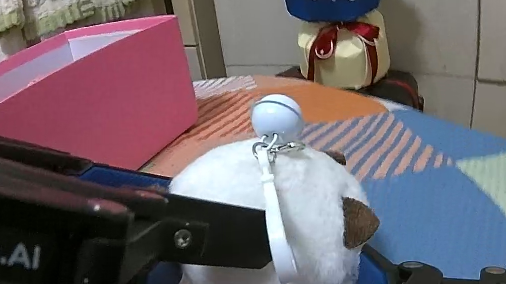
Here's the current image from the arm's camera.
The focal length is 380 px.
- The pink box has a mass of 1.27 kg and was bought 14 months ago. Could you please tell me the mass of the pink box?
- The pink box has a mass of 1.27 kg.
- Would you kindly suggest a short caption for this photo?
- Robot gripper at a white plush toy
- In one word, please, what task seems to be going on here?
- Grasping
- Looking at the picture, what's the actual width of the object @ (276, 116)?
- 2 centimetres
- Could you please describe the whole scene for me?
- A dark robotic gripper is around a white plush toy with brown ears, which has a pale ball and a white strap attached to it. The toy is on a surface covered in a colourful orange and blue pattern, with an open pink box to the left. Behind it, another soft-looking item with a dark red ribbon stands in front of a pale tiled wall.
